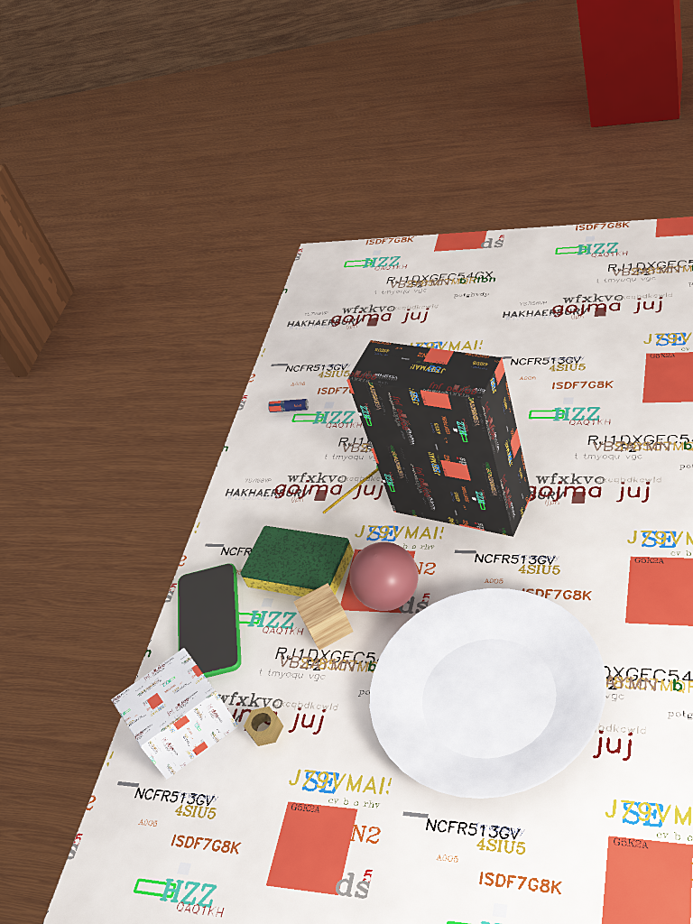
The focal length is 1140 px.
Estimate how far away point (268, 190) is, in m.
3.04
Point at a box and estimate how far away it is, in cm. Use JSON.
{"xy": [174, 713], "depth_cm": 110.3}
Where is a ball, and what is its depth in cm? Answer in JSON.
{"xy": [383, 576], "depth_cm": 115.5}
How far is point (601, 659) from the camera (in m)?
1.08
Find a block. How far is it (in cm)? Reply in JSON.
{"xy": [323, 616], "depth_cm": 116.9}
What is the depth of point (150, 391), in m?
2.61
